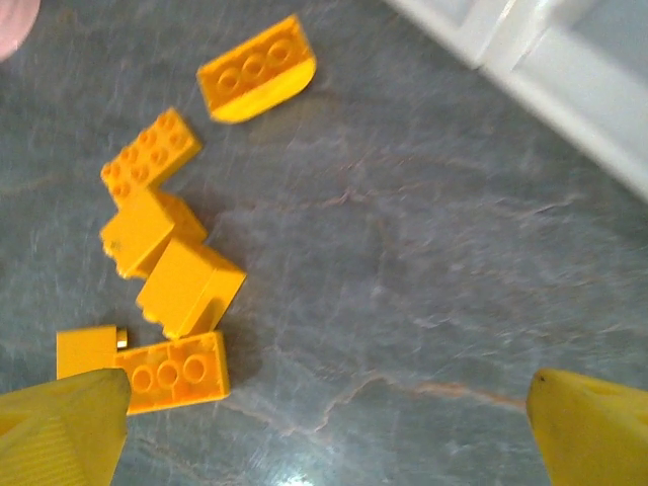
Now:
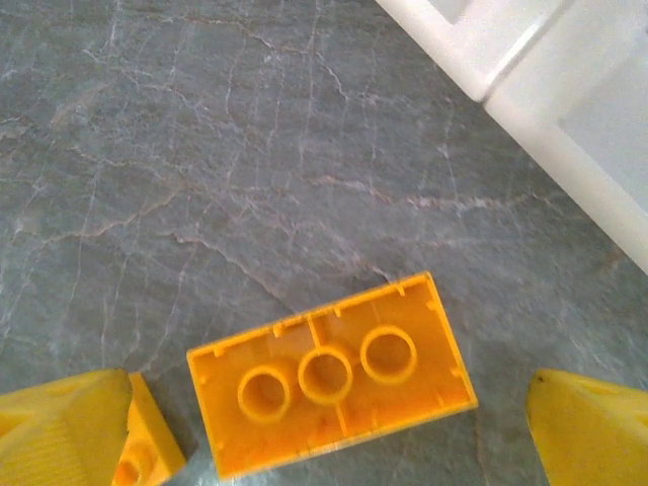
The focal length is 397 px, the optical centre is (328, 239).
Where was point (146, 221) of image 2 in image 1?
[182, 48]
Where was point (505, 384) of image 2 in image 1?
[347, 80]
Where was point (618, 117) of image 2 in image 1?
out of view
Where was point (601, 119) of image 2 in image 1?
out of view
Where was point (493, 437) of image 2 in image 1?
[342, 104]
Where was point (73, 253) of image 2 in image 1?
[148, 71]
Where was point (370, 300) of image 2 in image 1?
[271, 34]
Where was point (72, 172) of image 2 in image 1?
[146, 35]
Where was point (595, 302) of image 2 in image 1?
[388, 35]
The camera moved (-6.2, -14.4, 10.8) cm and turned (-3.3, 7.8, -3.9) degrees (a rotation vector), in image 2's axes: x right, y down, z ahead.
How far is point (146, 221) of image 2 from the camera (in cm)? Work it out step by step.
Match in image 1: (182, 48)
Lens distortion: small
Corrected for the turn = (182, 48) rotated by (3.3, -7.8, 3.9) degrees = (127, -6)
Parallax in y = -6 - 221 = -227 px
Pixels from centre = -6 - 239 = -245 px
Depth = (focal length · move down - pixels from centre · move ahead) / parallax = (397 · (-14.4) - (-245) · 10.8) / (-227) = (-5716.8 - (-2646)) / (-227) = -3070.8 / (-227) = 13.5 cm
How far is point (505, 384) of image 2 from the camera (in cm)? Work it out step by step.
Match in image 1: (347, 80)
Lens distortion: small
Corrected for the turn = (347, 80) rotated by (3.3, -7.8, 3.9) degrees = (305, 53)
Parallax in y = 53 - 384 = -331 px
Pixels from centre = 53 - 239 = -186 px
Depth = (focal length · move down - pixels from centre · move ahead) / parallax = (397 · (-14.4) - (-186) · 10.8) / (-331) = (-5716.8 - (-2008.8)) / (-331) = -3708 / (-331) = 11.2 cm
